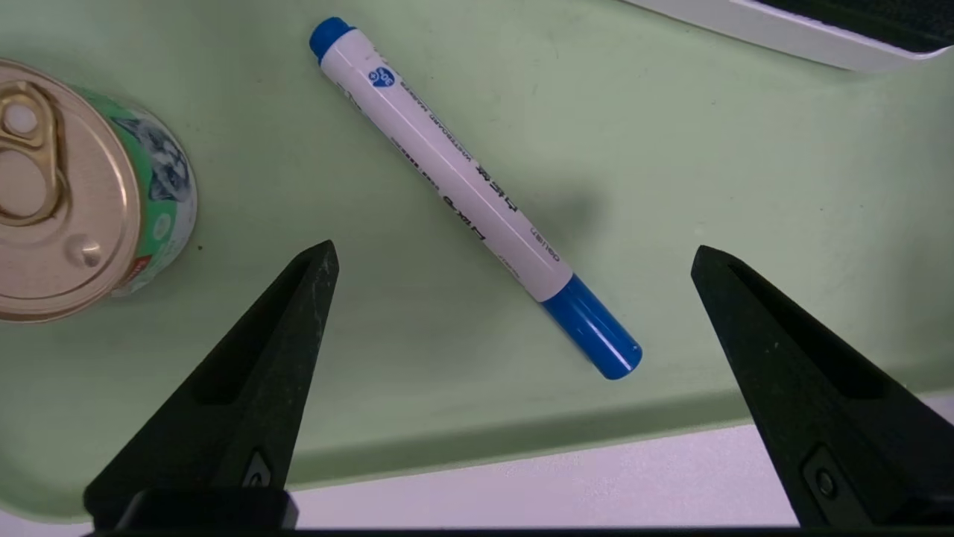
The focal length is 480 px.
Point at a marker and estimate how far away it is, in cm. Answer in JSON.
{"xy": [447, 164], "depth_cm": 14.5}
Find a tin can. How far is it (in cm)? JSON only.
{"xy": [68, 195], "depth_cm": 12.4}
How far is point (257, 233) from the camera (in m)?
0.161
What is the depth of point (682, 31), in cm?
15.7
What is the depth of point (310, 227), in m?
0.161
